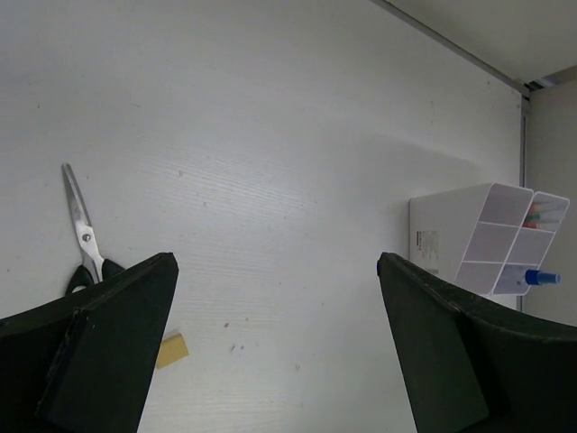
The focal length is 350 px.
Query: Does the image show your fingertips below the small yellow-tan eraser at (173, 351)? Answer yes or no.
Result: no
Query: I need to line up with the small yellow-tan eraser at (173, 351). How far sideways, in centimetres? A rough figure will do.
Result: left by 11 cm
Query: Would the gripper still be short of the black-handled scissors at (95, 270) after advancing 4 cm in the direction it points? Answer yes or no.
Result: yes
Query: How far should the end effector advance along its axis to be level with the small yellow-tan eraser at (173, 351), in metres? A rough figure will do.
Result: 0.04 m
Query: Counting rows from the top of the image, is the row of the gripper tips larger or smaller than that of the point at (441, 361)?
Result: smaller
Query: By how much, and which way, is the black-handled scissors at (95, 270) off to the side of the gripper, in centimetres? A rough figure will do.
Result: left by 18 cm
